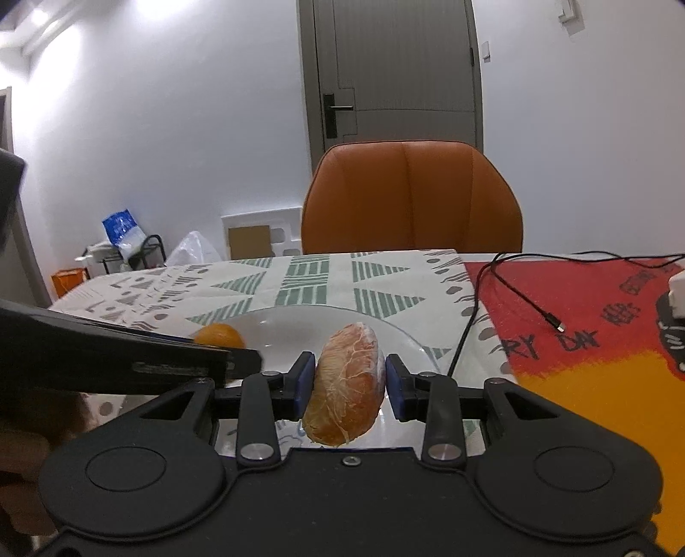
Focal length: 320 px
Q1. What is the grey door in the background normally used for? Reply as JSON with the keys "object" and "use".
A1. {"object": "grey door", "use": "entering and leaving a room, or closing it off"}

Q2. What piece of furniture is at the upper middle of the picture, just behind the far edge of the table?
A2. It is a brown leather-like chair.

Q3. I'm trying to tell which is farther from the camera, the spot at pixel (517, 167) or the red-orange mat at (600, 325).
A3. the spot at pixel (517, 167)

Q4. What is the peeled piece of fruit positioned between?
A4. It is between the two jaws of the black gripper.

